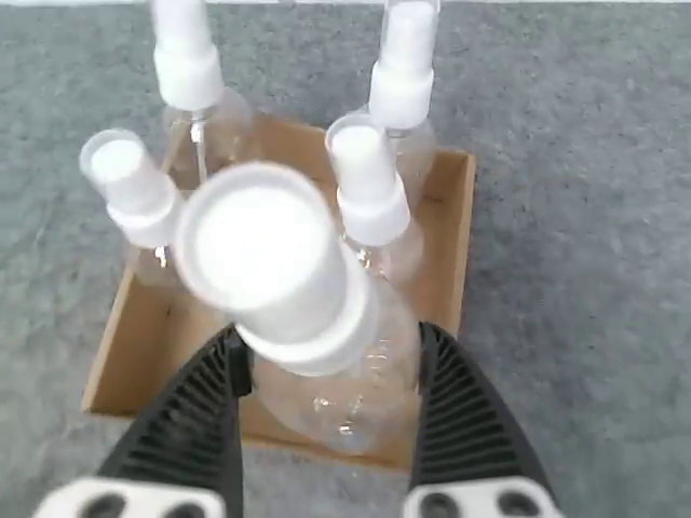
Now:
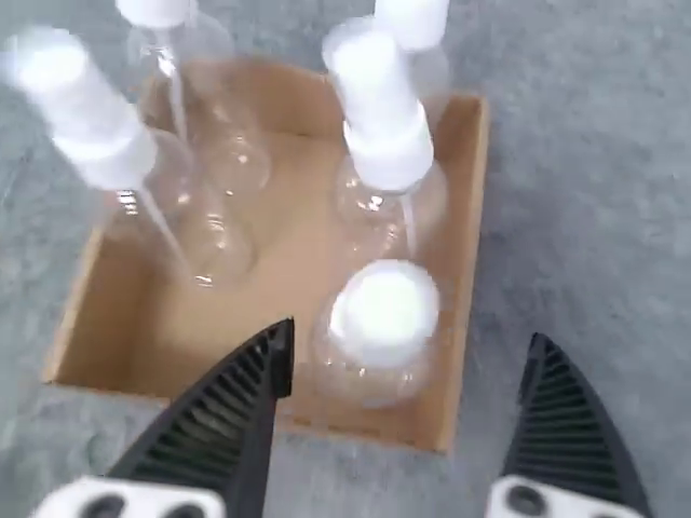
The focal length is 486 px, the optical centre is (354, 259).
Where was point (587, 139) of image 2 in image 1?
[567, 184]
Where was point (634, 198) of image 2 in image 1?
[609, 238]
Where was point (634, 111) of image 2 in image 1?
[609, 158]
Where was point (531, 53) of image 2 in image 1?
[517, 104]
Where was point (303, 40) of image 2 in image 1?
[309, 89]
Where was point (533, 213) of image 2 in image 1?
[518, 251]
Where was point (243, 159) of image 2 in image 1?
moved
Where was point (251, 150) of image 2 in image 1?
moved
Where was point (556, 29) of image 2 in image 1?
[539, 82]
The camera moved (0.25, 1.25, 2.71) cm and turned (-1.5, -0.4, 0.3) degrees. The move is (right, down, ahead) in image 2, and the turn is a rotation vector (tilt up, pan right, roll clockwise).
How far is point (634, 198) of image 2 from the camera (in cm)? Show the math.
Same point in image 1: (609, 238)
Lens distortion: small
With the camera's turn undone = (609, 238) rotated by (1.5, 0.4, -0.3) degrees = (614, 224)
Shift in y = 224 − 198 = 26 px
Pixels from centre = 224 − 259 = -35 px
Depth = (focal length × move down − pixels from centre × move ahead) ÷ shift = (486 × 1.25 − (-35) × 2.71) ÷ 26 = (607.5 − (-94.85)) ÷ 26 = 702.35 ÷ 26 = 27.0 cm
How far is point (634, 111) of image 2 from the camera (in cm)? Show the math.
Same point in image 1: (609, 158)
Lens distortion: small
With the camera's turn undone = (609, 158) rotated by (1.5, 0.4, -0.3) degrees = (614, 143)
Shift in y = 143 − 111 = 32 px
Pixels from centre = 143 − 259 = -116 px
Depth = (focal length × move down − pixels from centre × move ahead) ÷ shift = (486 × 1.25 − (-116) × 2.71) ÷ 32 = (607.5 − (-314.36)) ÷ 32 = 921.86 ÷ 32 = 28.8 cm
